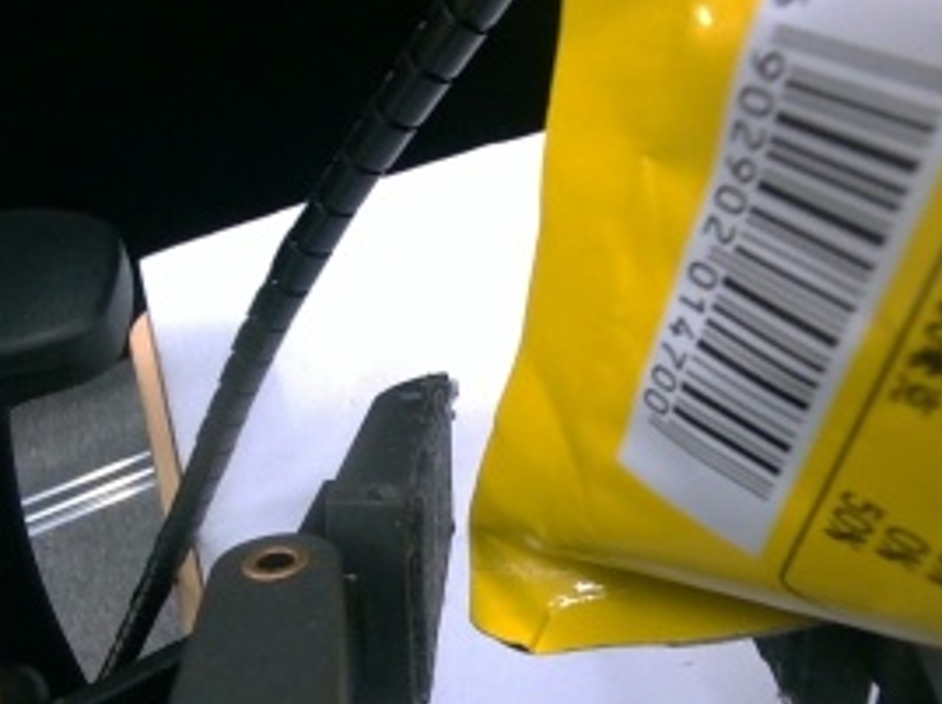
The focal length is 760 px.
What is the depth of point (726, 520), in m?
0.063
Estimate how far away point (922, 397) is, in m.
0.051
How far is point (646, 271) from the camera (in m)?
0.060
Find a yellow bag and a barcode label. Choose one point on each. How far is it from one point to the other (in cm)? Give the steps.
Yellow bag: pixel (880, 415), depth ≈ 5.3 cm
Barcode label: pixel (845, 110), depth ≈ 4.8 cm
Difference across the image ≈ 2.0 cm
Depth difference = 5.3 - 4.8 = 0.5 cm
Total distance = sqrt(difference across the image^2 + depth difference^2) = sqrt(2.0^2 + 0.5^2) = 2.1 cm
